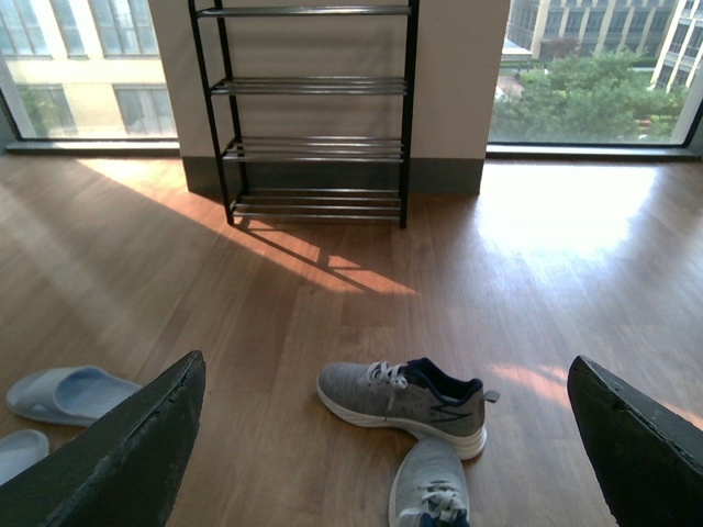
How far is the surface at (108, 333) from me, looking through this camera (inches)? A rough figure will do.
Around 33 in
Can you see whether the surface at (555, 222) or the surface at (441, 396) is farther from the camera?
The surface at (555, 222)
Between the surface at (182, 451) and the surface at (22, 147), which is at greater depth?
The surface at (22, 147)
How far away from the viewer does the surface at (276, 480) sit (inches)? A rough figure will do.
Around 24 in
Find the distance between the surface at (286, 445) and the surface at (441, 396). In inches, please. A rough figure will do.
Around 9 in
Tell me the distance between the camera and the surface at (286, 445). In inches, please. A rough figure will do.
Around 25 in
